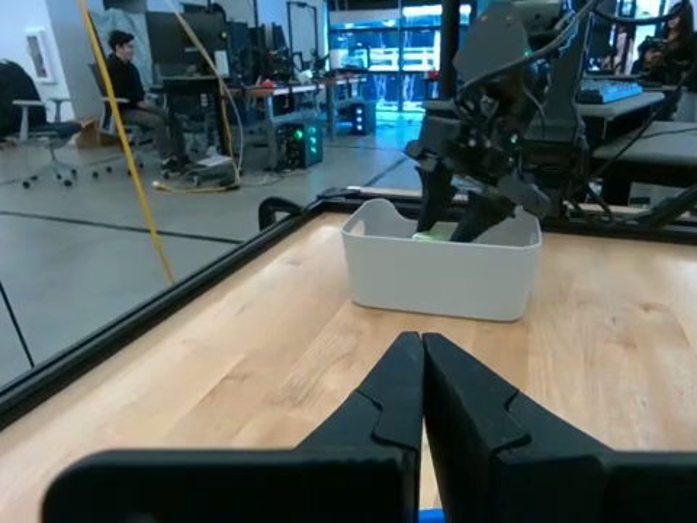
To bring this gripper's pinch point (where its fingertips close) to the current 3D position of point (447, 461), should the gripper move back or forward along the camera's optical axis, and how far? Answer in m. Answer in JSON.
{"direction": "back", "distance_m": 0.029}

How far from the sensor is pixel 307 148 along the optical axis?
177.36 inches

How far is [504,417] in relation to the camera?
0.065 m

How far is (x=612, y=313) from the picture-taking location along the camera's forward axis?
0.464 metres

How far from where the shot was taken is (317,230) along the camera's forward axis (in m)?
0.722

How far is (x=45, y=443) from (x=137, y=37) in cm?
471.3

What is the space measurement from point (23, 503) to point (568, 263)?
0.573 metres

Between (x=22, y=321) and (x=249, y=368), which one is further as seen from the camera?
(x=22, y=321)

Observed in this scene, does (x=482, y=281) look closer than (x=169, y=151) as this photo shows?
Yes

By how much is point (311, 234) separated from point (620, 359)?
17.63 inches

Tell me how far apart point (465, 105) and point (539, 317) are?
221 millimetres

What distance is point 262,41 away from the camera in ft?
13.990

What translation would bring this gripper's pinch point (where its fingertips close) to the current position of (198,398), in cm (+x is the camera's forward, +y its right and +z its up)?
(26.3, -13.3, -8.7)

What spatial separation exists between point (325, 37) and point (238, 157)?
144.9 centimetres

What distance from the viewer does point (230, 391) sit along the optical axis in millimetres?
379

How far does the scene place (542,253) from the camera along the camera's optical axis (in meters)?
0.617

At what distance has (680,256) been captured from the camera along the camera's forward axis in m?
0.589

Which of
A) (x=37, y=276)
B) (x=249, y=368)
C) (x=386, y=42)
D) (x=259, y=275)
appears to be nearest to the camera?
(x=249, y=368)

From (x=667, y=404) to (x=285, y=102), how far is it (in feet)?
15.661

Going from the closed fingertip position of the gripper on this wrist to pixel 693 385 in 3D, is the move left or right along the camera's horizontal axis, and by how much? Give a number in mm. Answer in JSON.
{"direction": "right", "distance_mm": 259}

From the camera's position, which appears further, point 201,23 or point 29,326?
point 201,23

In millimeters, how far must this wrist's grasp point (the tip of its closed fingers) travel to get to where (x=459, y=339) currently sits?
341

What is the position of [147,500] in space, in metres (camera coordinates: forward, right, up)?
(0.037, -0.016, -0.019)

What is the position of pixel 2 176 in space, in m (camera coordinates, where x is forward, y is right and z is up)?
(4.564, -3.241, 0.796)

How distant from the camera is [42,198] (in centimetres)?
418.4

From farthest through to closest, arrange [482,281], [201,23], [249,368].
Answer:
[201,23]
[482,281]
[249,368]

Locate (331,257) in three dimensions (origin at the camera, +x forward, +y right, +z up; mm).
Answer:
(622, -21, 5)
